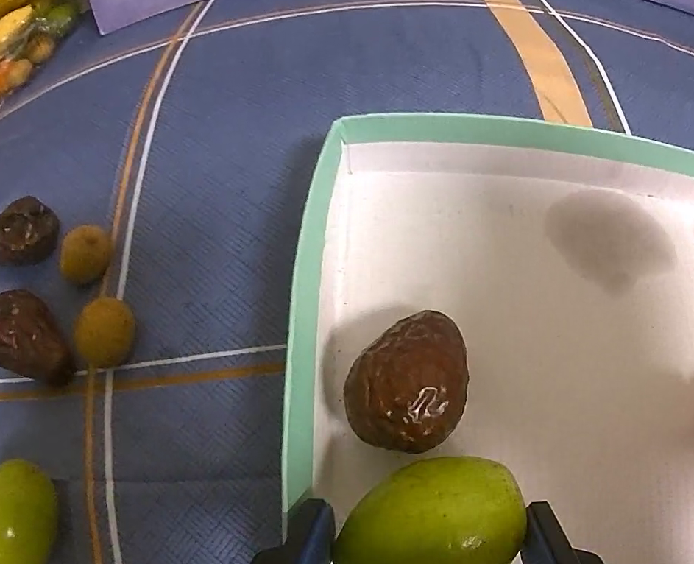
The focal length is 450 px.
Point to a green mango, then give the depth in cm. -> (430, 529), 9 centimeters
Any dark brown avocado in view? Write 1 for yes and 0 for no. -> 1
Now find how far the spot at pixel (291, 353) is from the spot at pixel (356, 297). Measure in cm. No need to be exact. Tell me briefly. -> I'd say 4 centimeters.
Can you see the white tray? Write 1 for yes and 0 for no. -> 1
